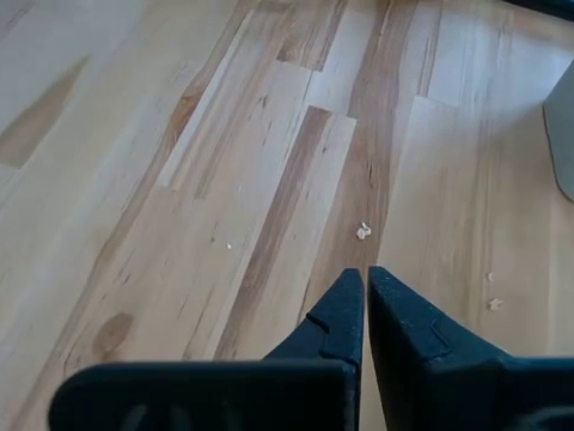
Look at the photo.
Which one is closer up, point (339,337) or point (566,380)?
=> point (566,380)
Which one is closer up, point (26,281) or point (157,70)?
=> point (26,281)
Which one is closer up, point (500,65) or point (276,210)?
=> point (276,210)
